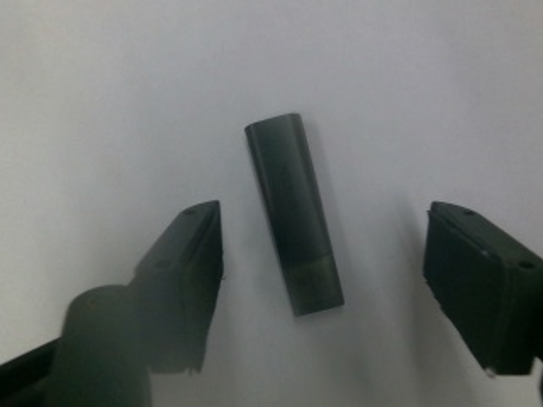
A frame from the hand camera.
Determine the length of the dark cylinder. Around 6.2 centimetres.
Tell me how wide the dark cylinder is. Around 1.7 centimetres.
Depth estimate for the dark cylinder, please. Around 11.5 centimetres.
